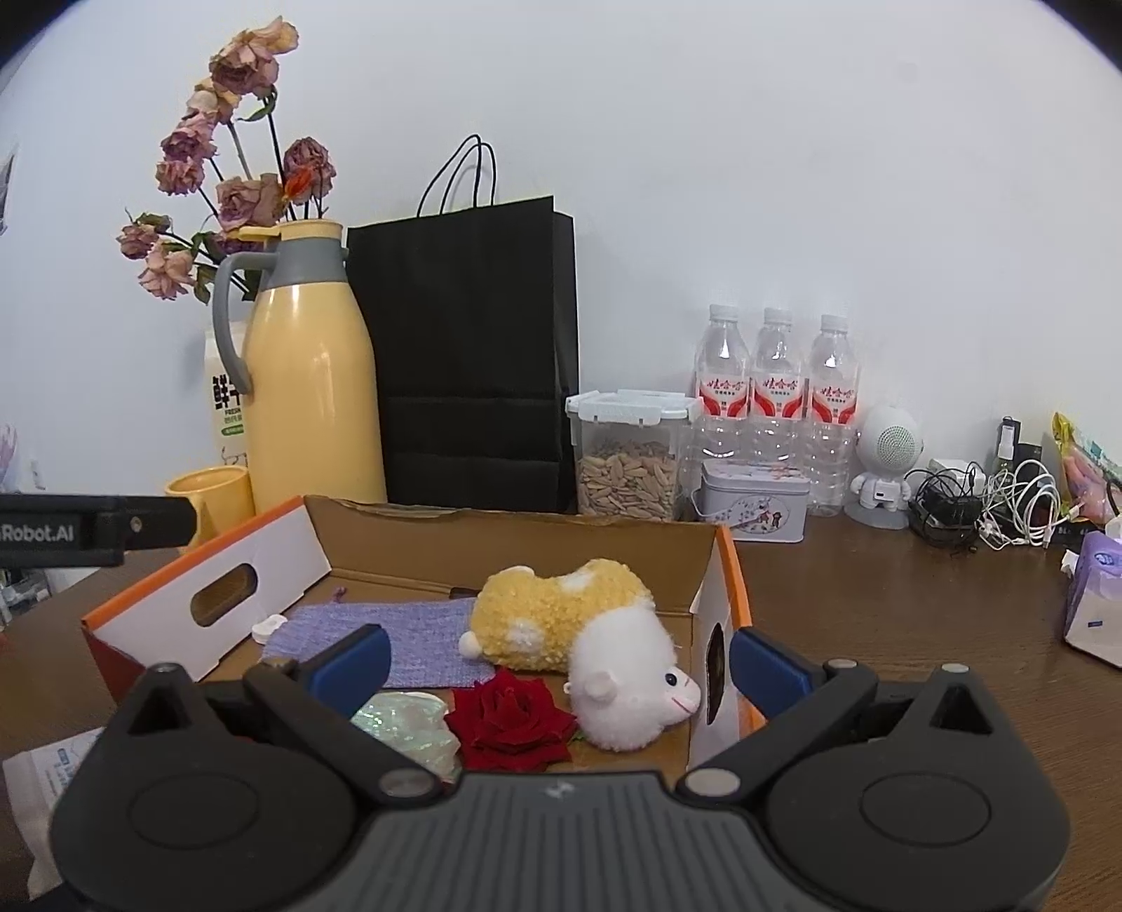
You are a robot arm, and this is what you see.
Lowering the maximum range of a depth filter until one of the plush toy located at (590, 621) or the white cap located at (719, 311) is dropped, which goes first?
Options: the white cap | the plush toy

the white cap

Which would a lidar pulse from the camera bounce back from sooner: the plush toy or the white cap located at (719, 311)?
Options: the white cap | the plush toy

the plush toy

